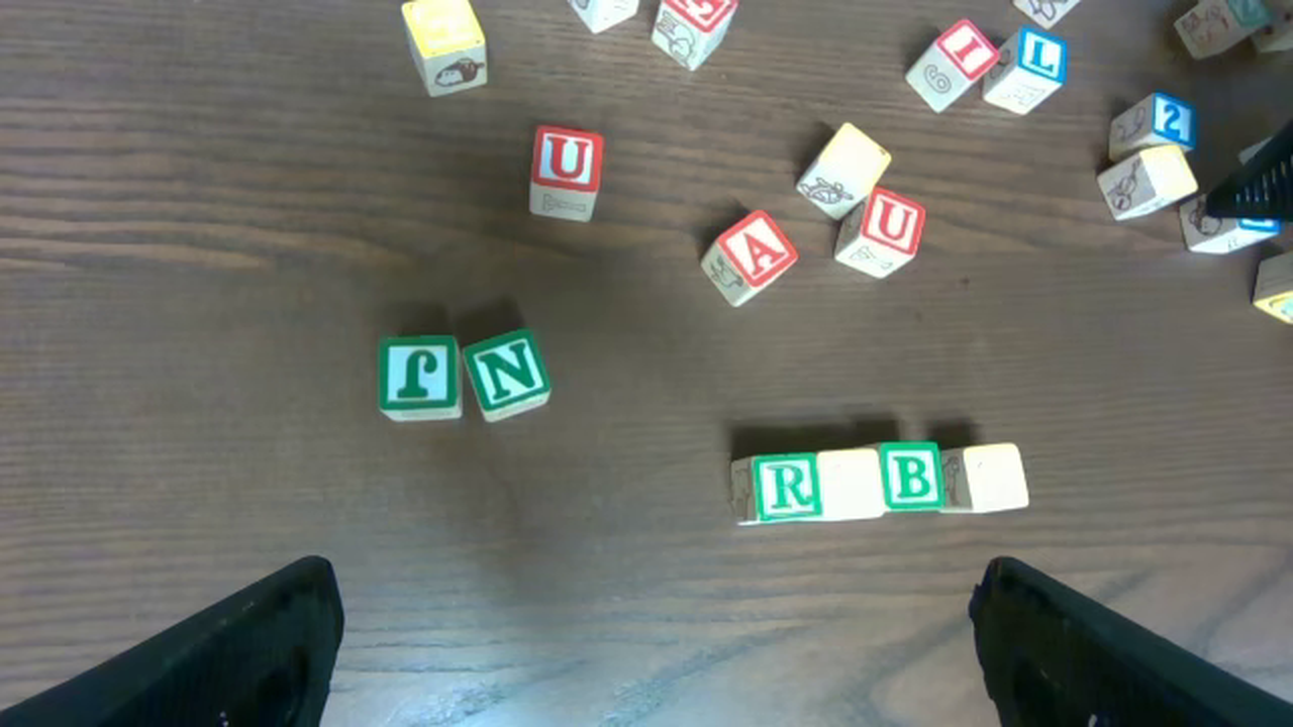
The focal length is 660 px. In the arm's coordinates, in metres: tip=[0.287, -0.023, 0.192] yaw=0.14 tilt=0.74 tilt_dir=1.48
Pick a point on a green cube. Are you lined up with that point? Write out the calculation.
Green cube: at (506, 360)
Where the gripper would land if lowered straight down: (553, 557)
Offset right in the picture ≈ -0.024 m
Offset up in the picture ≈ 0.078 m
Picture right, in the arm's axes = (cos(yaw), sin(yaw)) = (cos(0.14), sin(0.14)) = (0.990, 0.140)
Picture up, in the arm's axes = (-sin(yaw), cos(yaw)) = (-0.140, 0.990)
Move = offset right * picture right + offset up * picture up = -0.024 * (0.990, 0.140) + 0.078 * (-0.140, 0.990) = (-0.035, 0.074) m
New position = tip + move = (0.287, -0.023) + (-0.035, 0.074) = (0.252, 0.051) m
Distance to move = sqrt((-0.035)^2 + 0.074^2) = 0.082 m
Lined up (within 0.02 m)? 0.082 >= 0.02, so no
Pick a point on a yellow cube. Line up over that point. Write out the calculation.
Yellow cube: at (447, 39)
Where the gripper would land if lowered straight down: (553, 557)
Offset right in the picture ≈ -0.060 m
Offset up in the picture ≈ 0.226 m
Picture right, in the arm's axes = (cos(yaw), sin(yaw)) = (cos(0.14), sin(0.14)) = (0.990, 0.140)
Picture up, in the arm's axes = (-sin(yaw), cos(yaw)) = (-0.140, 0.990)
Move = offset right * picture right + offset up * picture up = -0.060 * (0.990, 0.140) + 0.226 * (-0.140, 0.990) = (-0.091, 0.215) m
New position = tip + move = (0.287, -0.023) + (-0.091, 0.215) = (0.196, 0.192) m
Distance to move = sqrt((-0.091)^2 + 0.215^2) = 0.233 m
Lined up to begin with (within 0.02 m)? 0.233 >= 0.02, so no
